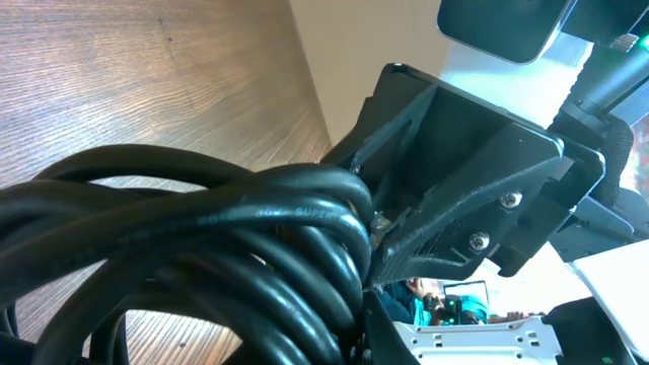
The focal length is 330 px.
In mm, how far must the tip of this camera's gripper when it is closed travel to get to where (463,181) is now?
55

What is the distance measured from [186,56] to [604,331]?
55.2cm

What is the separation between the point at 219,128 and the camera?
0.43 m

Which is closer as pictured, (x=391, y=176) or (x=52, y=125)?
(x=391, y=176)

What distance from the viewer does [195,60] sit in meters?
0.40

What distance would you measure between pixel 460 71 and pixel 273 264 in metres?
0.11

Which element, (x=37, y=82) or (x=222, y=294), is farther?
(x=37, y=82)

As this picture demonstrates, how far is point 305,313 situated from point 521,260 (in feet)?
0.37

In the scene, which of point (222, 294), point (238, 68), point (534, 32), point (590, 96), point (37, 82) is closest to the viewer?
point (222, 294)

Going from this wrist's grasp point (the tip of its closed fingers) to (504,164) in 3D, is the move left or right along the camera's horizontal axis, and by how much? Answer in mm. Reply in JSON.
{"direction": "right", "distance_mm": 59}

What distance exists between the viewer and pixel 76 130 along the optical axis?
9.93 inches

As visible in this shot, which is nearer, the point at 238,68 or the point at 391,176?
the point at 391,176

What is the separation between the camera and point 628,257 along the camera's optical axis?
0.774 ft

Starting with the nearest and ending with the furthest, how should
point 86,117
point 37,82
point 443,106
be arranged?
point 443,106
point 37,82
point 86,117

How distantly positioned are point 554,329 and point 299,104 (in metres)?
0.57

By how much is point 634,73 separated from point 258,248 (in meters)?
0.21

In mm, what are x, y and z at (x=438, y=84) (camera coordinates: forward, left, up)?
(132, -46, 40)

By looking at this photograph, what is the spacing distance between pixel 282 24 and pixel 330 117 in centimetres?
26.1

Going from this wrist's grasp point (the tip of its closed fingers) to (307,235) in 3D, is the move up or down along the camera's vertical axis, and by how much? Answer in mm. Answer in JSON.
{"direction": "up", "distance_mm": 22}

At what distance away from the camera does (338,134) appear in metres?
0.89

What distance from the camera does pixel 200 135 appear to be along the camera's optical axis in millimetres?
389

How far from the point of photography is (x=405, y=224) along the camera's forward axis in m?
0.09

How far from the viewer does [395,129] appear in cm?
12.3

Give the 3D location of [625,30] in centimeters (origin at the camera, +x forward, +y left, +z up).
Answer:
(11.2, -10.3, 5.3)

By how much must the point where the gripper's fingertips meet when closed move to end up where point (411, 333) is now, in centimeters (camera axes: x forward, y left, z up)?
(33.3, -11.4, -16.2)

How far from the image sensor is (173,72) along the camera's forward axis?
0.36 meters

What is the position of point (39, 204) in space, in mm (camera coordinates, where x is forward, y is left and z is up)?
(64, 56, -4)
